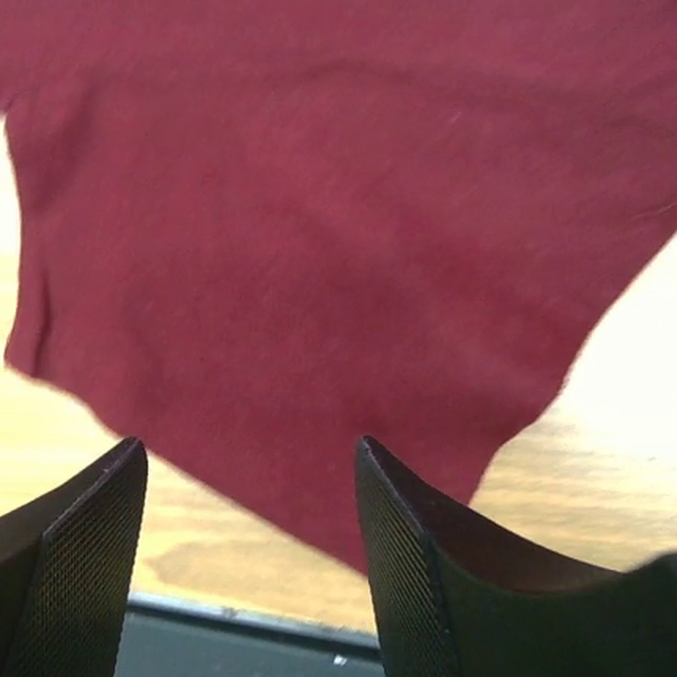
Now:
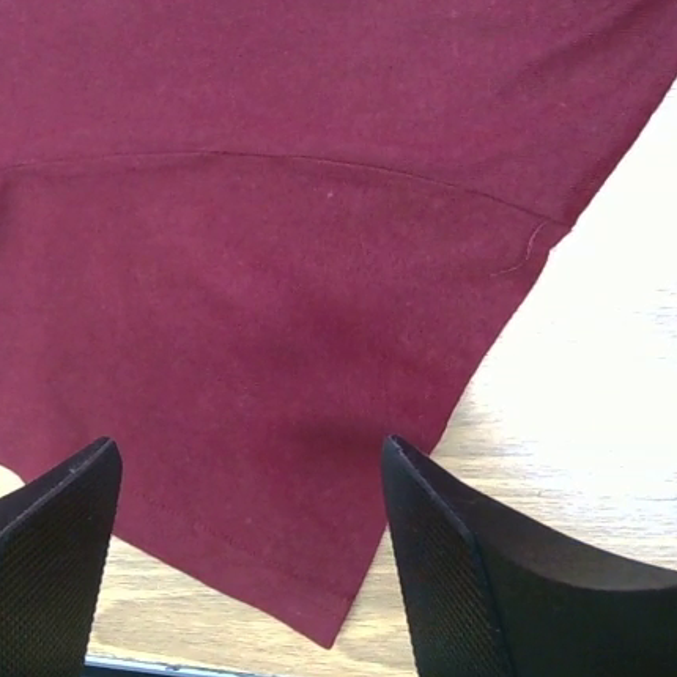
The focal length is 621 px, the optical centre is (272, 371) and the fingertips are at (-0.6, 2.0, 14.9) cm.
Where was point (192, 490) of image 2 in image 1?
[273, 433]
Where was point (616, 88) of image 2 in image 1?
out of view
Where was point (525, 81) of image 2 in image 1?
out of view
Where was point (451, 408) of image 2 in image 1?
[568, 362]
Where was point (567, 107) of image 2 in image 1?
out of view
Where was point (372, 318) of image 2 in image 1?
[491, 259]
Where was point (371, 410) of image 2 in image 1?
[481, 359]
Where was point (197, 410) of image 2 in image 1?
[286, 348]
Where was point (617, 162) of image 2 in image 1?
out of view
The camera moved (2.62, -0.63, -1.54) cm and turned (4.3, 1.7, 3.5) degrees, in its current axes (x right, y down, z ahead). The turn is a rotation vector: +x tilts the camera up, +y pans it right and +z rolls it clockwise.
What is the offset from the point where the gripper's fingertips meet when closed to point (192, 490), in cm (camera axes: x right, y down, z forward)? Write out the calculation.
Match in image 1: (273, 433)
Lens distortion: small
With the camera's turn undone = (273, 433) rotated by (-4.3, -1.7, -3.5) degrees = (260, 481)
Disparity in x = 260 − 192 = 68 px
Pixels from centre = 260 − 272 = -12 px
Depth = (focal length × move right − pixels from centre × move ahead) / disparity = (621 × 2.62 − (-12) × (-1.54)) / 68 = (1627.02 − 18.48) / 68 = 1608.54 / 68 = 23.7 cm
Right of the camera = (x − centre x) × depth / focal length = (192 − 272) × 23.7 / 621 = -3.1 cm
Down from the camera = (y − centre y) × depth / focal length = (490 − 371) × 23.7 / 621 = 4.5 cm
Offset = (right, down, depth) − fingertips = (-3.1, 4.5, 23.7) − (-0.6, 2.0, 14.9) = (-2.5, 2.5, 8.8) cm
Would closing now pinch that exact spot? no
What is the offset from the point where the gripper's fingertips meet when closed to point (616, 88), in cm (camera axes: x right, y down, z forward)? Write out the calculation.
Match in image 1: out of view, so can't triangulate
Depth by eye ≈ 18.3 cm
Right of the camera ≈ 10.3 cm
Down from the camera ≈ -8.5 cm
Offset = (right, down, depth) − fingertips = (10.3, -8.5, 18.3) − (-0.6, 2.0, 14.9) = (10.9, -10.5, 3.4) cm
Would closing now pinch that exact spot? no
